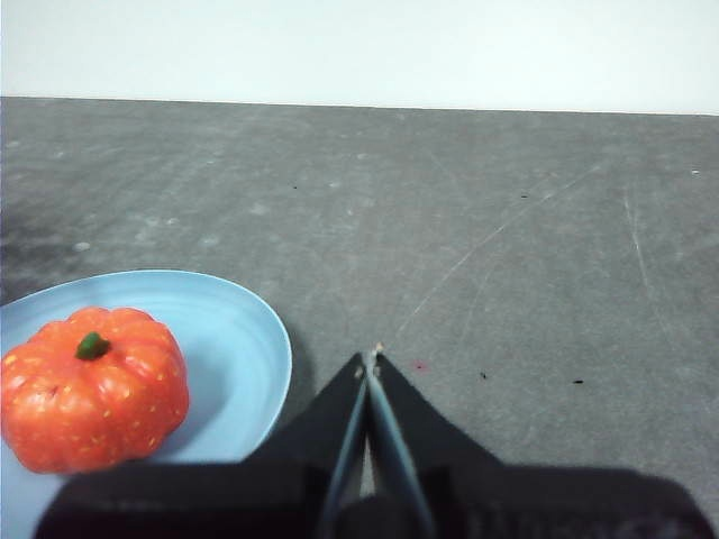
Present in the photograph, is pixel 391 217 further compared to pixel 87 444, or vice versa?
pixel 391 217

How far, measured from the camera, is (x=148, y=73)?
75.1cm

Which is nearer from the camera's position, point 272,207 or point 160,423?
point 160,423

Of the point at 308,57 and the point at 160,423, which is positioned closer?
the point at 160,423

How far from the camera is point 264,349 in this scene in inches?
11.73

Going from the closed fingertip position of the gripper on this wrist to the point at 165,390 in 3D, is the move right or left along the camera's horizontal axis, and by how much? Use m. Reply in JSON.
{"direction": "left", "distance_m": 0.092}

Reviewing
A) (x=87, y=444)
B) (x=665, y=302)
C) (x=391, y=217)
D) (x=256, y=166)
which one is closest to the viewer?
(x=87, y=444)

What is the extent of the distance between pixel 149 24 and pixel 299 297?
1.872ft

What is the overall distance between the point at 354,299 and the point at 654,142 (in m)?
0.465

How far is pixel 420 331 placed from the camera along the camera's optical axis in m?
0.326

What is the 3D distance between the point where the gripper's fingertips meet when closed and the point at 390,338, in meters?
0.188

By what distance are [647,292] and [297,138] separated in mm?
428

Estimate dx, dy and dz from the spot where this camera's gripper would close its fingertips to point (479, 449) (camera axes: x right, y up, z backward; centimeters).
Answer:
(1.8, -0.4, 5.0)

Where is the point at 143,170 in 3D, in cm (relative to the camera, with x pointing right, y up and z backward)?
(-23.9, 10.4, -54.1)

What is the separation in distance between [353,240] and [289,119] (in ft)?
1.114

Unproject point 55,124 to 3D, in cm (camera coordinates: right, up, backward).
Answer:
(-41.2, 19.0, -67.0)

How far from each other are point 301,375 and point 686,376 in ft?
0.726

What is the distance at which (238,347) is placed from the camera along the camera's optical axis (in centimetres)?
30.6

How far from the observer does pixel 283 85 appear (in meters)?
0.743

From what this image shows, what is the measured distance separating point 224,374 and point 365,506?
0.760 feet

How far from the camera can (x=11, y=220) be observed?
44.7 centimetres

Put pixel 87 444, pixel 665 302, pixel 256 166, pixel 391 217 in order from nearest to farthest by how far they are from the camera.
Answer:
pixel 87 444, pixel 665 302, pixel 391 217, pixel 256 166

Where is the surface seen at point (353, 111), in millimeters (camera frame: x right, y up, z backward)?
(-22, 223, -721)

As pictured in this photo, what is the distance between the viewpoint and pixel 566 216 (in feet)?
1.485

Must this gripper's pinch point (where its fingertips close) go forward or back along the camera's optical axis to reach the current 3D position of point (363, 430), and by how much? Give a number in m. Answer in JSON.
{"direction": "back", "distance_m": 0.024}

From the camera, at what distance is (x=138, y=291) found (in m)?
0.334

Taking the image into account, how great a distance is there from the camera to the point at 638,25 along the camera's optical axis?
2.137 feet
